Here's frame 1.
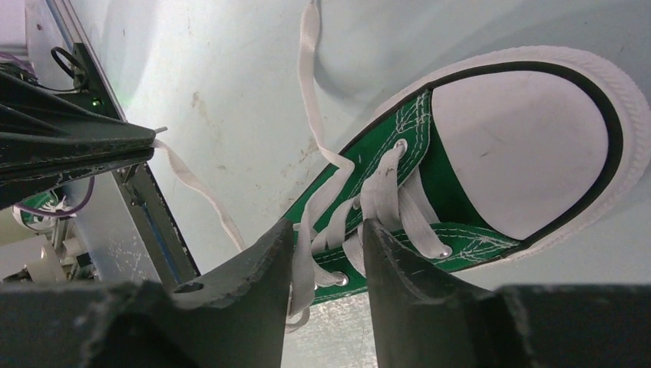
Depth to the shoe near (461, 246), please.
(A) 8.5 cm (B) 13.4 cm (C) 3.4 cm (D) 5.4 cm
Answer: (B) 13.4 cm
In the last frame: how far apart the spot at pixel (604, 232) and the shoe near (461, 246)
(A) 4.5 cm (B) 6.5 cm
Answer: (B) 6.5 cm
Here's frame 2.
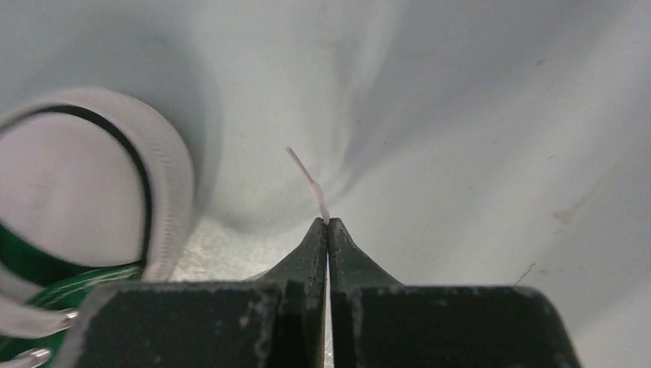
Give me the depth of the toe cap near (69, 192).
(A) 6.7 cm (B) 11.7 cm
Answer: (B) 11.7 cm
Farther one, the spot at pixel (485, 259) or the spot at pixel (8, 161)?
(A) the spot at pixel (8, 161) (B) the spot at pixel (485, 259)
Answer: (B) the spot at pixel (485, 259)
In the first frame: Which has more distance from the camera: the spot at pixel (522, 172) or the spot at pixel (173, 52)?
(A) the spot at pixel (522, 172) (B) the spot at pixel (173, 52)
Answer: (B) the spot at pixel (173, 52)
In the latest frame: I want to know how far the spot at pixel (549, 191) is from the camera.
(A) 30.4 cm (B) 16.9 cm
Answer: (B) 16.9 cm
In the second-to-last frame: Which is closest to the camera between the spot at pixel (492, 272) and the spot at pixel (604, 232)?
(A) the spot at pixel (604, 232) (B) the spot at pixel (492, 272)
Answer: (A) the spot at pixel (604, 232)
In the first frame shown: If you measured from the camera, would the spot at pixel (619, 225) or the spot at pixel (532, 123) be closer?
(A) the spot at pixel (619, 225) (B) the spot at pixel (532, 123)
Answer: (B) the spot at pixel (532, 123)
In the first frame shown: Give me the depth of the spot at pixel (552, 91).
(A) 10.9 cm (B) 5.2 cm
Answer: (A) 10.9 cm
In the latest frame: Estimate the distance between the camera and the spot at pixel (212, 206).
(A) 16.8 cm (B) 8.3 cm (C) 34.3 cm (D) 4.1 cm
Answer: (A) 16.8 cm
